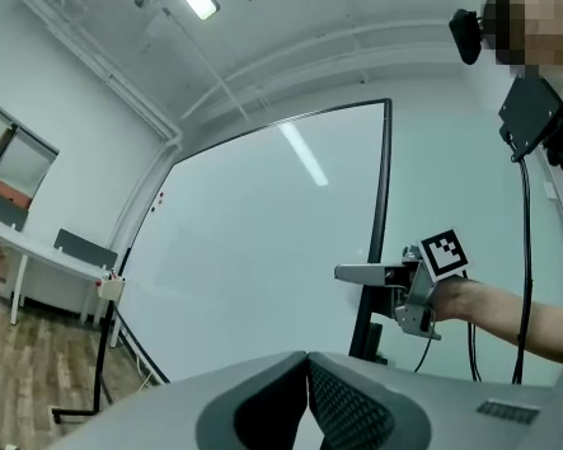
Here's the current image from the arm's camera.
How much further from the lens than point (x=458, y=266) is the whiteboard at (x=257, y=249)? The gap is 34cm.
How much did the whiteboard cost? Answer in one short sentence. I can't tell the whiteboard's price from the photo.
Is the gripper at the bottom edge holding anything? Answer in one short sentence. No, the gripper at the bottom edge isn't holding anything.
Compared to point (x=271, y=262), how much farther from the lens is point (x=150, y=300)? Point (x=150, y=300) is farther by 18cm.
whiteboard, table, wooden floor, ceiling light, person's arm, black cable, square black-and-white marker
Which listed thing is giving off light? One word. Light
